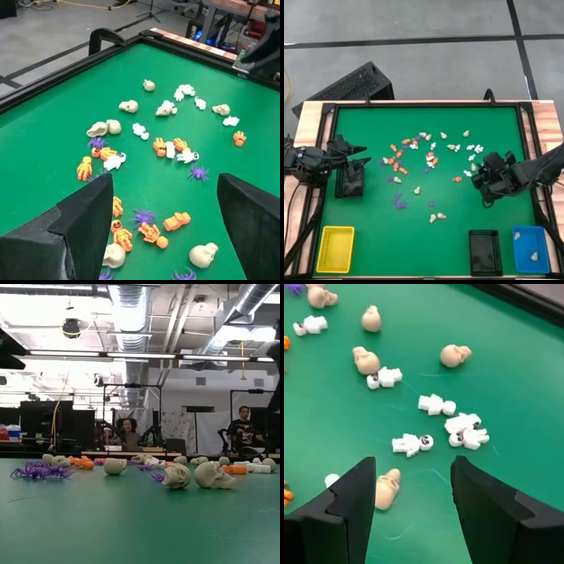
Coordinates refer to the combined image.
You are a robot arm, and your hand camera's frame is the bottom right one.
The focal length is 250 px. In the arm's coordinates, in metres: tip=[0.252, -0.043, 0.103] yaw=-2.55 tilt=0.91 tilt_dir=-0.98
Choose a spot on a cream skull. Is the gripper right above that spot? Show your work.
Cream skull: at (388, 488)
Where the gripper would land: (402, 519)
Error right in the picture ≈ -0.011 m
Error up in the picture ≈ 0.019 m
Picture right, in the arm's axes = (cos(yaw), sin(yaw)) = (cos(-2.55), sin(-2.55)) = (-0.830, -0.558)
Picture up, in the arm's axes = (-sin(yaw), cos(yaw)) = (0.558, -0.830)
Move = error right × picture right + error up × picture up = -0.011 × (-0.830, -0.558) + 0.019 × (0.558, -0.830) = (0.020, -0.010) m
Target = tip + move = (0.252, -0.043) + (0.020, -0.010) = (0.272, -0.053) m
Length of the move = √(0.020² + (-0.010)²) = 0.022 m
Lined up (within 0.02 m)? 0.022 ≥ 0.02, so no
